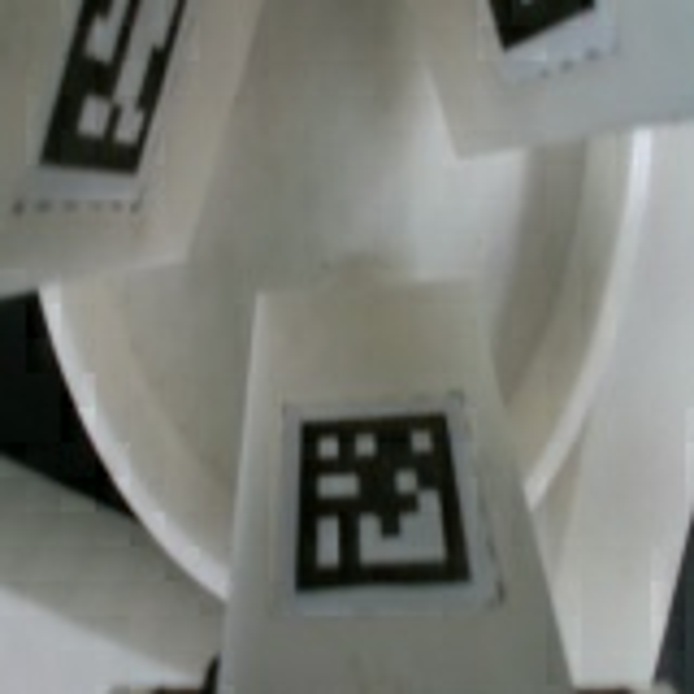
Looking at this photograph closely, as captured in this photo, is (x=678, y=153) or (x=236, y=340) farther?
(x=236, y=340)

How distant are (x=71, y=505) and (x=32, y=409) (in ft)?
0.06

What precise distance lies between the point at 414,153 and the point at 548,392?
0.04 meters

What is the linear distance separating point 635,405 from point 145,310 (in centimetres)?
8.8

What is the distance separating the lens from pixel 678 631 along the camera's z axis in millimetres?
153

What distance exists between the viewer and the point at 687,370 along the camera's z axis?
0.12 meters

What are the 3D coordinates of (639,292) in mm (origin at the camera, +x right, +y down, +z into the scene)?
(48, -5, 114)

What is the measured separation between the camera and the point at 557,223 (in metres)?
0.12

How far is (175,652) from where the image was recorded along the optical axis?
0.13m

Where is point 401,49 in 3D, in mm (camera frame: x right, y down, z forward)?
(10, -32, 131)

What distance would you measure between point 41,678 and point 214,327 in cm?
4.9

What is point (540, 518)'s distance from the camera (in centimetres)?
12.4

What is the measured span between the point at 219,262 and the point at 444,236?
0.145 feet

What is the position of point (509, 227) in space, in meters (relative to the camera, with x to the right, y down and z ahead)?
(0.031, -0.013, 0.129)

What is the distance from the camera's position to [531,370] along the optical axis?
12.3 centimetres

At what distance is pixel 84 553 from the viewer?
137 millimetres

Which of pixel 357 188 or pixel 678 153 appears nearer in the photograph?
pixel 678 153

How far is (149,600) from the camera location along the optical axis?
0.438 feet

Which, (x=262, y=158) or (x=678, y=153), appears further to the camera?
(x=262, y=158)

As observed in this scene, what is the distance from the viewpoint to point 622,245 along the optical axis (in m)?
0.11

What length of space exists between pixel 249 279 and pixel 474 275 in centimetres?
4.4
